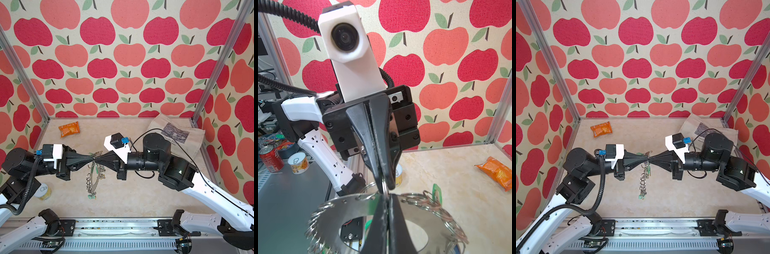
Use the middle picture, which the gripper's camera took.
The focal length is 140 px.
what depth is point <333, 157> at Answer: 17.9 in
Between point <375, 40> and point <298, 173>, which is at greater depth? Answer: point <298, 173>
How big is the depth gap between point <369, 33> and point <331, 17>? Answer: 16.5 in
